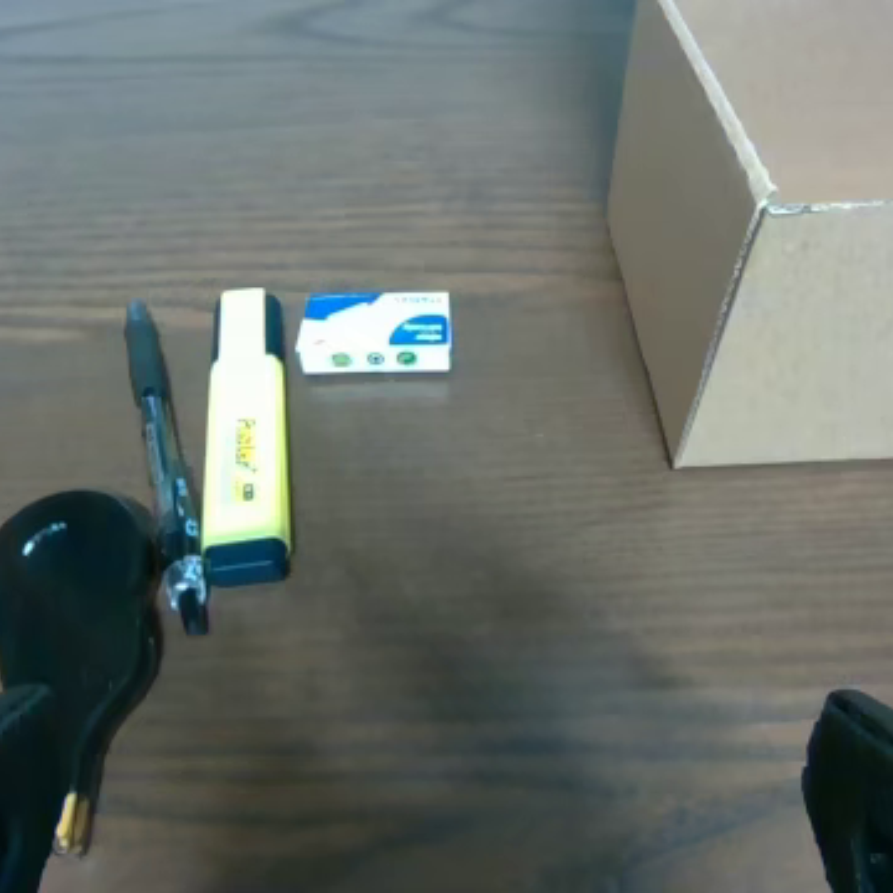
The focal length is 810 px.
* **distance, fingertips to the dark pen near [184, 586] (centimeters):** 14.6
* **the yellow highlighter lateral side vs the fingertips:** left
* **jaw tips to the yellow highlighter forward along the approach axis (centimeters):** 15.2
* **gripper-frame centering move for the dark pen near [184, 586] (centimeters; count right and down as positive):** (-6.8, 6.2)
